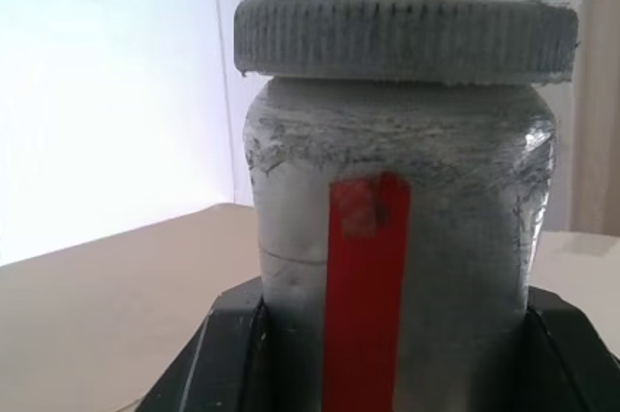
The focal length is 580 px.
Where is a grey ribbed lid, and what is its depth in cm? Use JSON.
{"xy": [407, 34], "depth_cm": 6.3}
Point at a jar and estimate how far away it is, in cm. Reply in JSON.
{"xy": [404, 186], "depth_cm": 6.6}
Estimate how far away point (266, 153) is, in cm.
7.2
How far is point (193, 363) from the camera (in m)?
0.071
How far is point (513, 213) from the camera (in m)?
0.070
